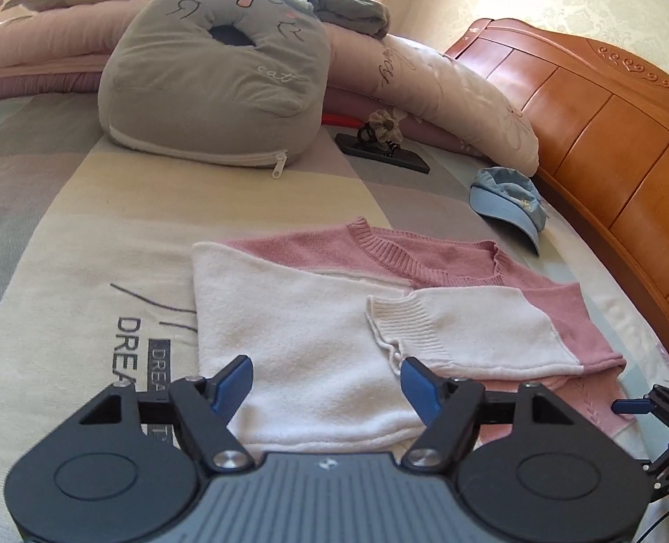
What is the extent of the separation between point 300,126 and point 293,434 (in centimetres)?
34.1

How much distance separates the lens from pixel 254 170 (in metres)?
0.36

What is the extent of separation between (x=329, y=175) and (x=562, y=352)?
1.122 feet

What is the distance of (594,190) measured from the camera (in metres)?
0.72

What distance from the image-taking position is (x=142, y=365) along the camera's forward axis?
0.16 metres

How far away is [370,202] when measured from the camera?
1.263 feet

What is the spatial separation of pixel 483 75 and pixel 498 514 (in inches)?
60.14

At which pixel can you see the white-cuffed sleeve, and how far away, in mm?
(455,335), 250 mm

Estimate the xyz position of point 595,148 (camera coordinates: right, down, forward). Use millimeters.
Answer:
(789, -381, 714)

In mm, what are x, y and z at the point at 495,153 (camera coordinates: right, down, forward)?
(416, -308, 744)

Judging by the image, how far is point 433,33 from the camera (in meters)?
1.62

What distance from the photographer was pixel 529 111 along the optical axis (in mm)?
929

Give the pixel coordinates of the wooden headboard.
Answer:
(606,118)

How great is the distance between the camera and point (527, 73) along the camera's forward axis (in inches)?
37.17

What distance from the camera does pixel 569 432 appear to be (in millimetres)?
56

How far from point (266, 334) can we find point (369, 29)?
0.64m

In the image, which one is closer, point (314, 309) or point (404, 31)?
point (314, 309)

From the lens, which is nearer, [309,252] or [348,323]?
[348,323]

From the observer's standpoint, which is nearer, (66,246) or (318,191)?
(66,246)
